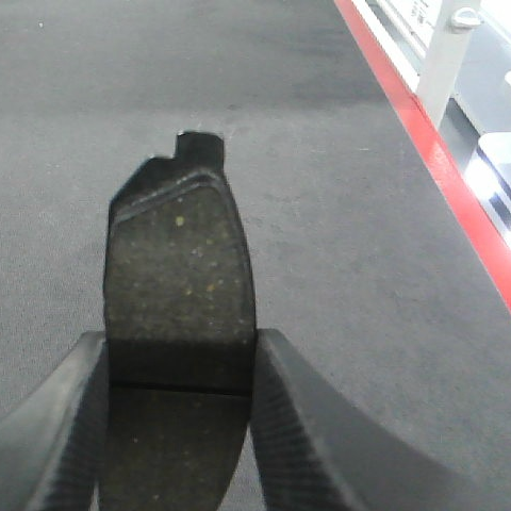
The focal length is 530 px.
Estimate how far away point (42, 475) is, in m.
0.068
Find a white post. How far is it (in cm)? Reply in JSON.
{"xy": [447, 31], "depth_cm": 59.2}
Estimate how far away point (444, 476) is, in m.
0.070
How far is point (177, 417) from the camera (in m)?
0.122
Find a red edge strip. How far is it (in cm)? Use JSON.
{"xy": [504, 266], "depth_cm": 42.7}
